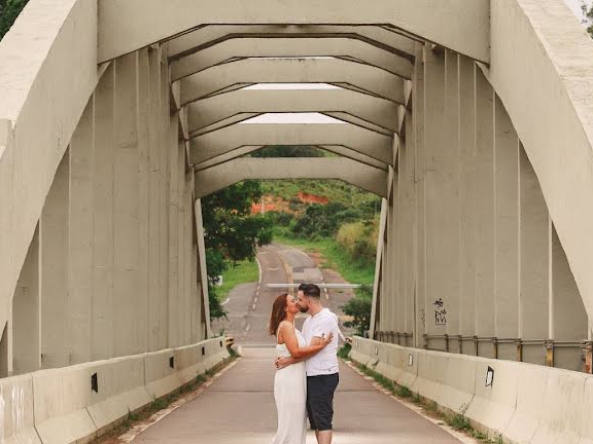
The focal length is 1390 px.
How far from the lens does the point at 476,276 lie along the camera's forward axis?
918 inches

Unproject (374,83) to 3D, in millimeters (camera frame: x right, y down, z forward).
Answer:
(1703, -3034, 30303)

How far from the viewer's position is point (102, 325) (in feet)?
70.8

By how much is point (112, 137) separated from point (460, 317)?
7072 mm

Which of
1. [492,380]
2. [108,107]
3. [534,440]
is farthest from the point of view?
[108,107]

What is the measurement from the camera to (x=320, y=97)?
32914mm

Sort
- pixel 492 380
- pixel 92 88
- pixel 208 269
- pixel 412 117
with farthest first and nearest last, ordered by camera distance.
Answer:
1. pixel 208 269
2. pixel 412 117
3. pixel 92 88
4. pixel 492 380

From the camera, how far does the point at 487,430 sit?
1480cm

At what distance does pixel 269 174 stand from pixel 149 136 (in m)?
18.9

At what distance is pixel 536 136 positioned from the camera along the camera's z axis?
15.7m

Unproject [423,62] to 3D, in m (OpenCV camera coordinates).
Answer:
(2.42, -3.04, 26.27)

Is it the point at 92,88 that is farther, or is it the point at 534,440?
the point at 92,88

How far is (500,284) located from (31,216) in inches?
400

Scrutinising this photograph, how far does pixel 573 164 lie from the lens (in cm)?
1383

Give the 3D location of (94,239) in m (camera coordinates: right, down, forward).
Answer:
(-3.07, 0.27, 21.04)

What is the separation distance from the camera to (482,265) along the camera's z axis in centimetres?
2310

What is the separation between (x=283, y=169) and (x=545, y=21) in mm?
28516

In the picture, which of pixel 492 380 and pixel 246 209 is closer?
pixel 492 380

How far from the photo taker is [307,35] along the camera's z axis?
2148 centimetres

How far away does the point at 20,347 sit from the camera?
52.1 ft

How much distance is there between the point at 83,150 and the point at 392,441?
26.4 ft

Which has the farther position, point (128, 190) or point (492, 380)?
point (128, 190)

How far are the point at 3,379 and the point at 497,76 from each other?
9699 millimetres
